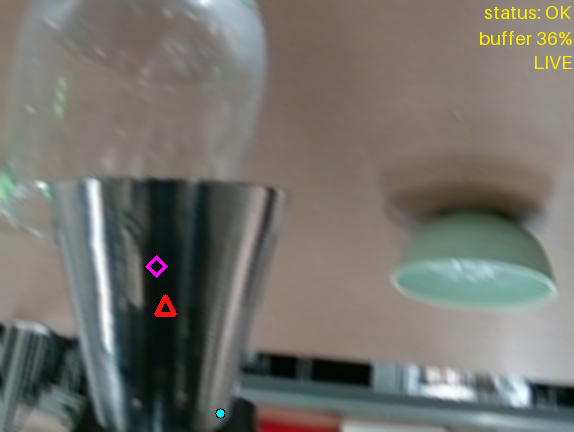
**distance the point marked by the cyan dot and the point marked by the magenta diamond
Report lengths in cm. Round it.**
They're about 3cm apart.

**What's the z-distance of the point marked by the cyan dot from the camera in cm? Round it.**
It's about 14cm away.

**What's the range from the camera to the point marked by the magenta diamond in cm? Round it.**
Roughly 12cm.

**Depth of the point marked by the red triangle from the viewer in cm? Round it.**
13cm, roughly.

